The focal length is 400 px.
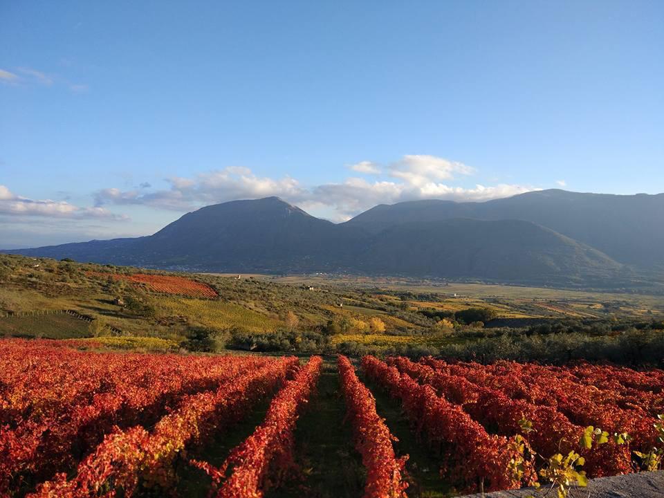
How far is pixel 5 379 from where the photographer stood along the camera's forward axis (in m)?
12.0

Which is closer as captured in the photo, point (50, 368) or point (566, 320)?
point (50, 368)

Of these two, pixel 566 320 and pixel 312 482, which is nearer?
pixel 312 482

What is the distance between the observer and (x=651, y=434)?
869cm

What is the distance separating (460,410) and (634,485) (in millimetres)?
5384

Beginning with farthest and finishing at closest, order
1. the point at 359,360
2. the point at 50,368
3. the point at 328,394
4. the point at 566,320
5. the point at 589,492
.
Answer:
the point at 566,320 → the point at 359,360 → the point at 328,394 → the point at 50,368 → the point at 589,492

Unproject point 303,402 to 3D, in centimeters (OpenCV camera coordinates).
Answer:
(-96, 525, 1369)

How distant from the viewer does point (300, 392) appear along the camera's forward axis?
13406 mm

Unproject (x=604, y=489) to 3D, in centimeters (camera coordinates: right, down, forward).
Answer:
(302, 266, 444)

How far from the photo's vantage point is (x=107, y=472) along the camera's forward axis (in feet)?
19.5

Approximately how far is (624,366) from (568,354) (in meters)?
4.14

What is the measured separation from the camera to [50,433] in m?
7.65

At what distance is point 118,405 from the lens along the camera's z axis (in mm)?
9320

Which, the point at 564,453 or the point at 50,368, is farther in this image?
the point at 50,368

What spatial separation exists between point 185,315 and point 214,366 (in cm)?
3088

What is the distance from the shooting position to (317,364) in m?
22.8

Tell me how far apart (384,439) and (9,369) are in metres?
13.7

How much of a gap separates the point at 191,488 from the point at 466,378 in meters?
12.0

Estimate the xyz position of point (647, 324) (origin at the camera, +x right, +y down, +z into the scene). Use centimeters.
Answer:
(2862, 688, 3647)

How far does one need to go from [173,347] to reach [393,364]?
17387 millimetres

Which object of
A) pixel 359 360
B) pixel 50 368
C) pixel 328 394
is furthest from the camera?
pixel 359 360

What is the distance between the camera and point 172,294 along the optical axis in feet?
177

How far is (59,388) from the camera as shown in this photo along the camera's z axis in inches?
420
